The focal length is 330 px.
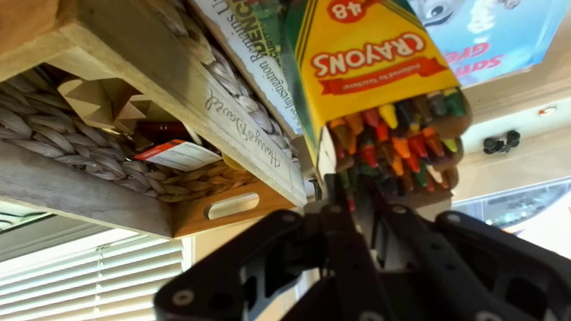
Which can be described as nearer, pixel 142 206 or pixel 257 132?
pixel 257 132

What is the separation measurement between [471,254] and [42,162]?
0.33 metres

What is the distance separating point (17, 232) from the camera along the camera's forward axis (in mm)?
639

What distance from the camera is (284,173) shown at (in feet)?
1.08

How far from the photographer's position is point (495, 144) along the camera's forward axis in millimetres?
395

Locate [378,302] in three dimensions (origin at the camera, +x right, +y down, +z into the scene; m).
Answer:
(0.020, 0.031, 0.073)

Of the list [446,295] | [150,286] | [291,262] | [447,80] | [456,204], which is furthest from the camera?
[150,286]

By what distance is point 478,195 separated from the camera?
410mm

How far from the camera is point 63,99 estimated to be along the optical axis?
0.32 metres

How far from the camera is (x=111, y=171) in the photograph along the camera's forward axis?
1.163 ft

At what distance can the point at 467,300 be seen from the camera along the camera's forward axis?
74 mm

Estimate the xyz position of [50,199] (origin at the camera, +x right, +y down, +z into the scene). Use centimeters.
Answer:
(-20.7, 3.3, 28.6)

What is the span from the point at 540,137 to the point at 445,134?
344 millimetres

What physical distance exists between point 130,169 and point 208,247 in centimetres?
17.0

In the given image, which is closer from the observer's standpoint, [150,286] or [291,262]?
[291,262]

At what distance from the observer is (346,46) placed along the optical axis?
16.5cm

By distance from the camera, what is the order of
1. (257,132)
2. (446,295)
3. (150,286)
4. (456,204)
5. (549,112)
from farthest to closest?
(150,286) → (456,204) → (549,112) → (257,132) → (446,295)

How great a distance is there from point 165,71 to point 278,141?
17.0cm

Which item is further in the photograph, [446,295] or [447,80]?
[447,80]

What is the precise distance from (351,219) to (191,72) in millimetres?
136

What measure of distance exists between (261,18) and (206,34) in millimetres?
46

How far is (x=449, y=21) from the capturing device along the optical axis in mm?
234

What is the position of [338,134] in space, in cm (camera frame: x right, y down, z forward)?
(2.3, -1.3, 15.1)
